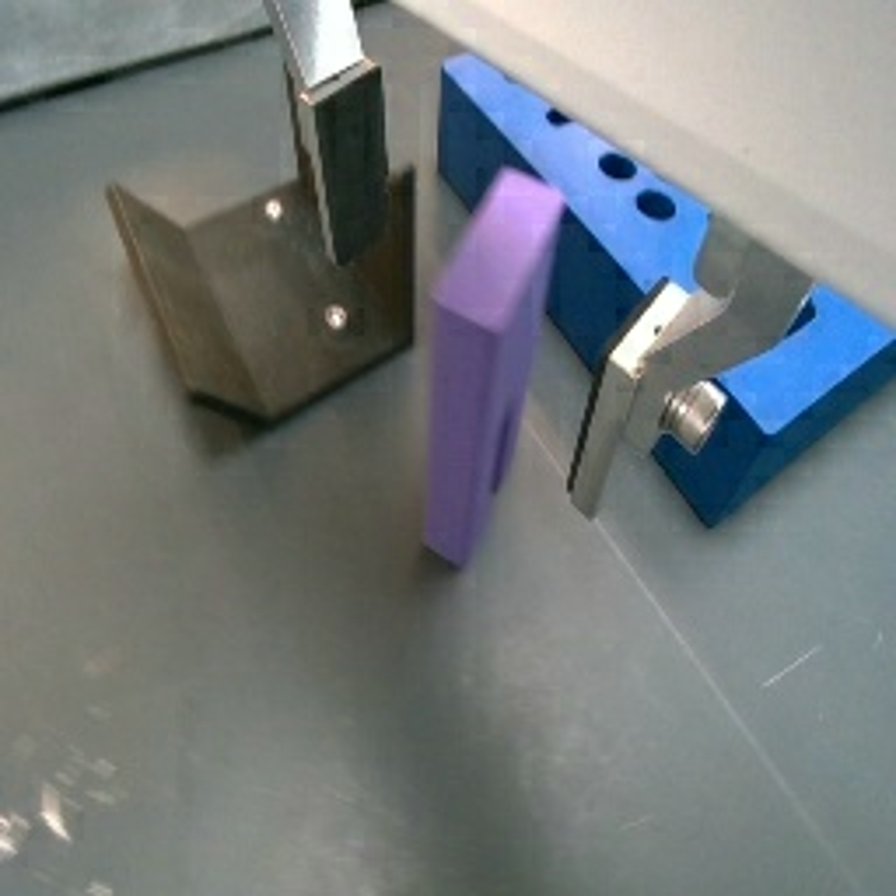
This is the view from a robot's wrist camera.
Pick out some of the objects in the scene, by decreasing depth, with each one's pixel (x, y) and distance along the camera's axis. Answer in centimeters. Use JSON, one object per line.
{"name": "dark metal bracket", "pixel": [253, 309], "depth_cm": 27.2}
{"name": "blue block with holes", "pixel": [628, 229], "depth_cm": 24.2}
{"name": "purple rectangular block", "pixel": [491, 292], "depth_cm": 14.6}

